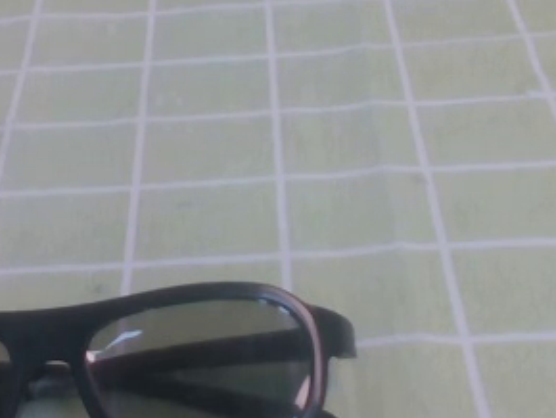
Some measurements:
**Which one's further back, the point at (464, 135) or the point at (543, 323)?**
point at (464, 135)

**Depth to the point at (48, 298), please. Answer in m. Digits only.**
0.35

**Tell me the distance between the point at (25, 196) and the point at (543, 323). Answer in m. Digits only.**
0.18

